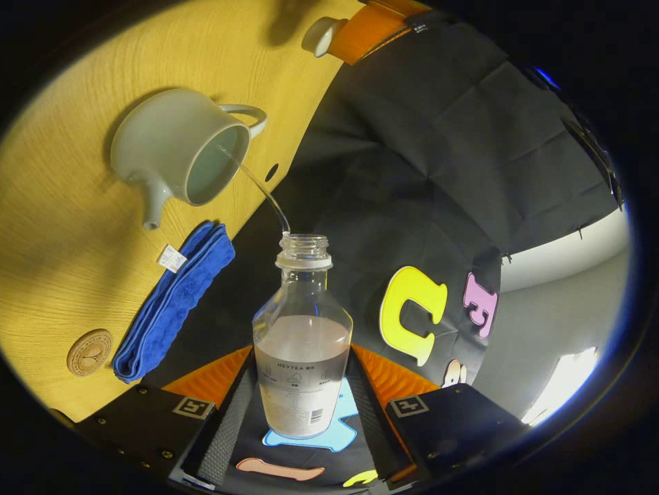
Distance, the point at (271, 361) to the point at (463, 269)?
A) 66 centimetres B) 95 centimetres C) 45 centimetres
B
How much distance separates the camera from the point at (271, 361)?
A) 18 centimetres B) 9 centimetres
B
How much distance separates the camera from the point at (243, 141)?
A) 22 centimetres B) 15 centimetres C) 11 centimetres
C
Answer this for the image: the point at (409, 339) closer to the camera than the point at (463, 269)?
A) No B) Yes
B
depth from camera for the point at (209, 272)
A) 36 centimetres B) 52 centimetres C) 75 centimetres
A
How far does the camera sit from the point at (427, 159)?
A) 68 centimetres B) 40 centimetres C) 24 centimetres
A
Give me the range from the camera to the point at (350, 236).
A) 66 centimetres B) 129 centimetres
A
